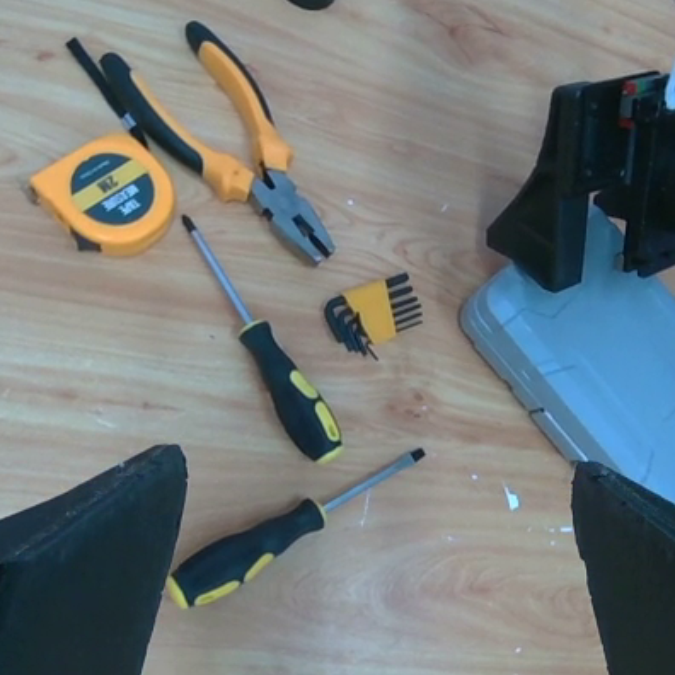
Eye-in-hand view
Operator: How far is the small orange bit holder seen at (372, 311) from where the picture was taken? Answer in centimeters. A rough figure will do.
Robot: 39 cm
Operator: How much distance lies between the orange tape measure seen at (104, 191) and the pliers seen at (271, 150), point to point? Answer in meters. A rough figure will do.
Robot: 0.10 m
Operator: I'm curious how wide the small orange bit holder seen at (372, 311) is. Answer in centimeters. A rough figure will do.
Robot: 4 cm
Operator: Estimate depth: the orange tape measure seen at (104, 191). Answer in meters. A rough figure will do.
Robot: 0.34 m
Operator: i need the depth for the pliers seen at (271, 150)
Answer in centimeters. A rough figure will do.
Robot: 38 cm
